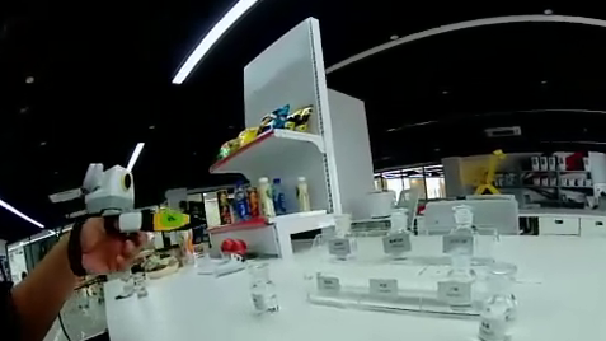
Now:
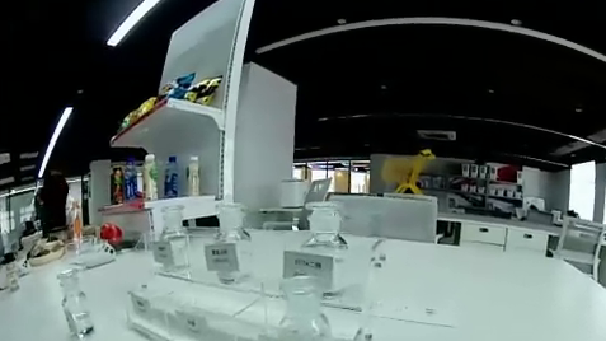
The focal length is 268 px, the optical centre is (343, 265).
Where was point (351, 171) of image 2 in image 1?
[425, 177]
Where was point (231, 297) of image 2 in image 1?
[404, 268]
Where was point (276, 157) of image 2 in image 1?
[357, 171]
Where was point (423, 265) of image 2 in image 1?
[514, 251]
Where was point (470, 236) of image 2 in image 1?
[547, 228]
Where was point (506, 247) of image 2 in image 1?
[580, 236]
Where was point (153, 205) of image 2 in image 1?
[275, 220]
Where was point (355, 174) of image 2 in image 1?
[429, 180]
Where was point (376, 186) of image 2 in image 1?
[454, 189]
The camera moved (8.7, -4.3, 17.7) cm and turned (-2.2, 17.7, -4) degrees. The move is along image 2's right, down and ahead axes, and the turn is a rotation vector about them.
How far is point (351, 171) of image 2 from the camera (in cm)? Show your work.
Match in image 1: (425, 177)
Lens distortion: too large to triangulate
Depth ≈ 534.8 cm
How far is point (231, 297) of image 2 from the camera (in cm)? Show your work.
Match in image 1: (404, 268)
Lens distortion: too large to triangulate
Depth ≈ 25.4 cm
